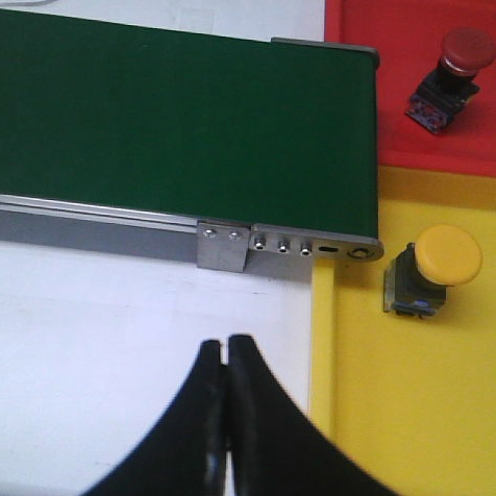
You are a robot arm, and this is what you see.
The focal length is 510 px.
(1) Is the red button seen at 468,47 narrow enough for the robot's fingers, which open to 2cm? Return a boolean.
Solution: false
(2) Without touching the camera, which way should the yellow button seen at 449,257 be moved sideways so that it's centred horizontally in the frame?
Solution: left
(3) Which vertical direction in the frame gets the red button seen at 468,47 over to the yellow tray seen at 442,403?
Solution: down
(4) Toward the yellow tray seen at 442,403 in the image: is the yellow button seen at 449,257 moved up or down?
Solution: down
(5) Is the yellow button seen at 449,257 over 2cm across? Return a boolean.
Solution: true
